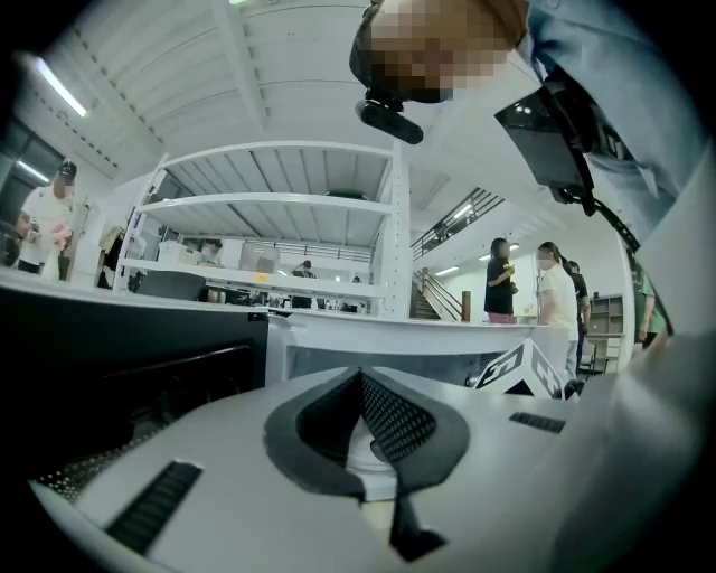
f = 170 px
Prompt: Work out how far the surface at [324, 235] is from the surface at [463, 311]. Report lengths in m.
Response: about 3.43 metres

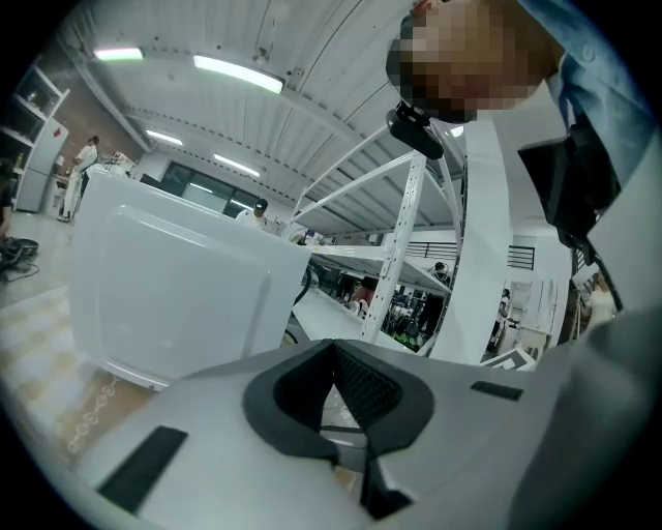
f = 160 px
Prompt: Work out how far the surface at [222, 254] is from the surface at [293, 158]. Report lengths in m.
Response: about 3.53 metres

